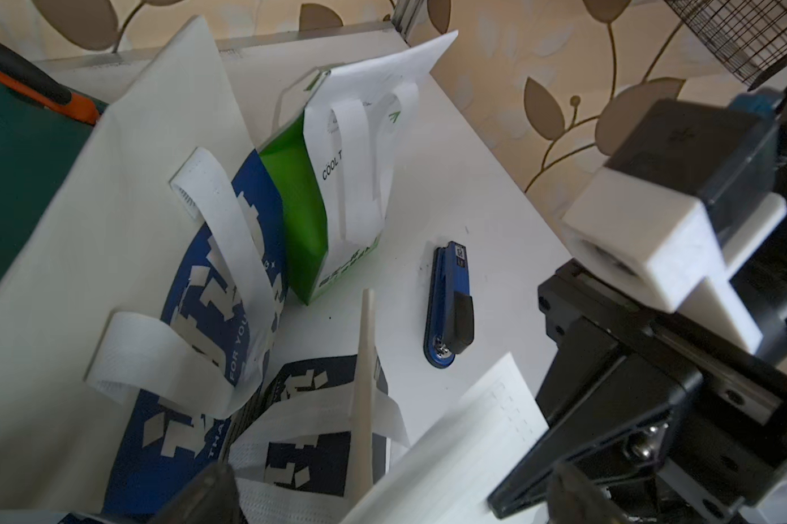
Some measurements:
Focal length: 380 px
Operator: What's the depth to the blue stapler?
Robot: around 0.434 metres
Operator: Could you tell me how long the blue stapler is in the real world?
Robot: around 0.149 metres
